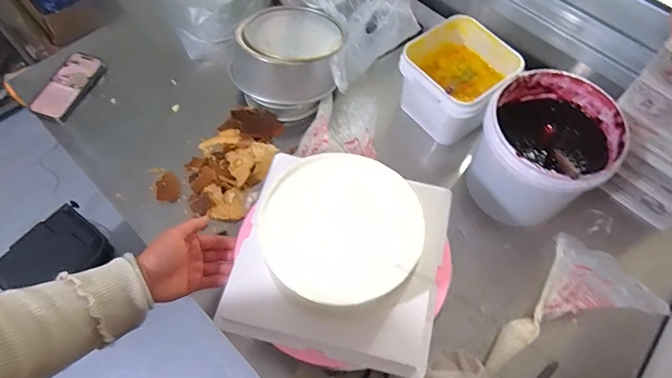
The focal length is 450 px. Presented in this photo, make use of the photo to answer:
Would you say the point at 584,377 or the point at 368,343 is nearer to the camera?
the point at 368,343

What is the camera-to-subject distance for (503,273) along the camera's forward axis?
0.731m

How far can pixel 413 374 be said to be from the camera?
536 millimetres

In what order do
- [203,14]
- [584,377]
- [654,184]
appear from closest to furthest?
1. [654,184]
2. [584,377]
3. [203,14]

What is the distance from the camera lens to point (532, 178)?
0.620 metres

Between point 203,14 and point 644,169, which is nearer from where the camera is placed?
point 644,169

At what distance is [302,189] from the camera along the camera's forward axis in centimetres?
55.6

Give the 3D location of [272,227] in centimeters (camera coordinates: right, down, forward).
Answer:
(-7.8, 4.8, 55.4)

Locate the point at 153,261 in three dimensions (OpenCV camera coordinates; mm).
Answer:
(-226, 91, 561)

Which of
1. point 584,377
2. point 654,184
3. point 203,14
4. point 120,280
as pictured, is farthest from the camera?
point 203,14

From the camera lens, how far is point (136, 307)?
0.540 metres

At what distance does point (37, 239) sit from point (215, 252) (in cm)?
85.8

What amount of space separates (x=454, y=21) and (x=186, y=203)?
23.10 inches

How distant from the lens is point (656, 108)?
64.2cm

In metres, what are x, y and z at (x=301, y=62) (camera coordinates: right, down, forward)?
(-0.059, -0.223, 0.793)

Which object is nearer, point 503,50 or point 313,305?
point 313,305

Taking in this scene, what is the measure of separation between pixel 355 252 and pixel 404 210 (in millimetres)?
79

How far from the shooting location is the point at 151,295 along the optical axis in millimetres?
558

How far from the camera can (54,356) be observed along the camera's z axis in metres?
0.481

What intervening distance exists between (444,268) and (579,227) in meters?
0.314

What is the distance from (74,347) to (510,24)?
0.929 meters

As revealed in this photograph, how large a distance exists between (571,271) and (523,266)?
0.231ft

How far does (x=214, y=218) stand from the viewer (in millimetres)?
774
